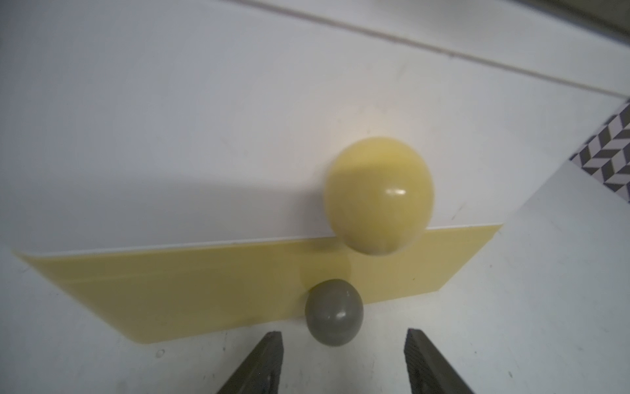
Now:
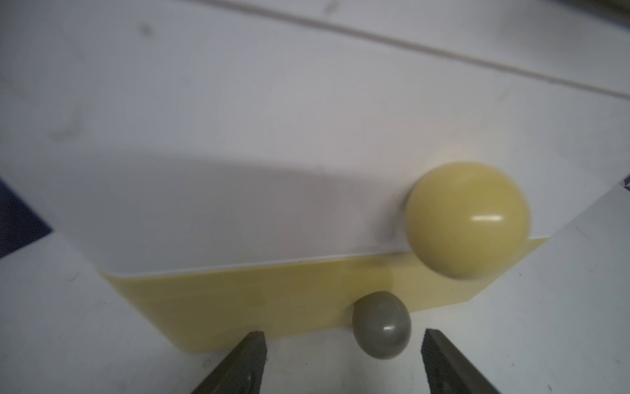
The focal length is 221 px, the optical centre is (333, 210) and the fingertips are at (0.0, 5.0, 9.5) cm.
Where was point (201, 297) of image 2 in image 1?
[138, 282]
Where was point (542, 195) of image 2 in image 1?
[482, 179]
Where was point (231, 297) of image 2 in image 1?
[172, 282]
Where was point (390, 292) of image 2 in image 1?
[345, 280]
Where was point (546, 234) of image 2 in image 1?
[499, 220]
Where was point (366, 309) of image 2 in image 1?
[318, 296]
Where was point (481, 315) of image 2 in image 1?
[448, 306]
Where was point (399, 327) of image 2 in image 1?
[349, 313]
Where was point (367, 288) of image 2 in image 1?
[320, 275]
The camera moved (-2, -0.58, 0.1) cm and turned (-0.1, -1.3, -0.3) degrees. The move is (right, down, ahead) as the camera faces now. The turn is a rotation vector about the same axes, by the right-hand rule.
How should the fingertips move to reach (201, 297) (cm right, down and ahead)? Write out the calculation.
Same point in image 1: (138, 282)
Lens distortion: small
Corrected for the turn = (138, 282) rotated by (0.1, 1.3, 0.3) degrees = (146, 279)
Shift in x = 146 - 201 = -55 px
Pixels from centre = 146 - 333 = -187 px
Depth = (focal length · move right - pixels from centre · move ahead) / shift = (221 · (-2) - (-187) · 0.1) / (-55) = (-442 - (-18.7)) / (-55) = -423.3 / (-55) = 7.7 cm
Right of the camera ≈ -4.6 cm
Down from the camera ≈ 2.8 cm
From the fingertips = (right, down, depth) - fingertips = (-4.6, 2.8, 7.7) - (0.0, 5.0, 9.5) = (-4.6, -2.2, -1.8) cm
Between the fingers? no
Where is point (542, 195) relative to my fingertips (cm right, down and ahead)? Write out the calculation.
Same point in image 1: (482, 179)
Lens distortion: small
Corrected for the turn = (482, 179) rotated by (0.1, 1.3, 0.3) degrees = (490, 179)
Shift in x = 490 - 542 = -52 px
Pixels from centre = 490 - 333 = 157 px
Depth = (focal length · move right - pixels from centre · move ahead) / shift = (221 · (-2) - 157 · 0.1) / (-52) = (-442 - 15.7) / (-52) = -457.7 / (-52) = 8.8 cm
Right of the camera = (x - centre x) · depth / focal length = (542 - 333) · 8.8 / 221 = 8.3 cm
Down from the camera = (y - centre y) · depth / focal length = (195 - 210) · 8.8 / 221 = -0.6 cm
From the fingertips = (right, down, depth) - fingertips = (8.3, -0.6, 8.8) - (0.0, 5.0, 9.5) = (8.3, -5.6, -0.7) cm
Between the fingers? no
